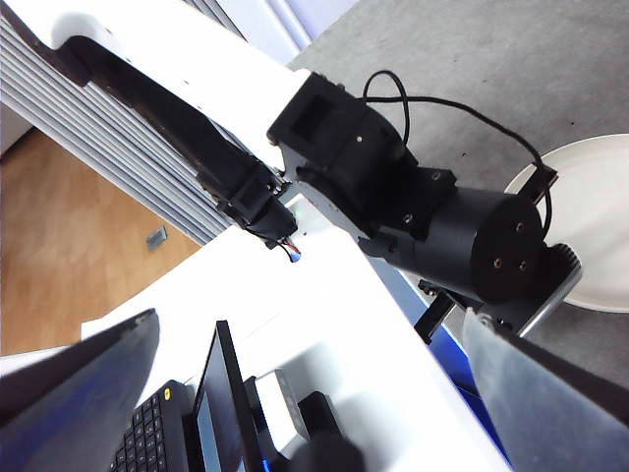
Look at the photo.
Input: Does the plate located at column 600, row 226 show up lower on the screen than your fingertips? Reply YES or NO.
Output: NO.
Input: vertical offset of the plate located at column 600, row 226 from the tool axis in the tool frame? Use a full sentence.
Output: The TCP, moving up or down in the tool frame to center on the plate located at column 600, row 226, needs to go 7.6 cm down.
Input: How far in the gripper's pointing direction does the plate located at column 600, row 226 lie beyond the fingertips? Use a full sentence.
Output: The along-axis distance from the fingertips to the plate works out to 28.7 cm.
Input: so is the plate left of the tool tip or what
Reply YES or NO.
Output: NO
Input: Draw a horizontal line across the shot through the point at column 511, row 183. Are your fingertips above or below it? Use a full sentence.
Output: The fingertips appear below the point at column 511, row 183 in the shot.
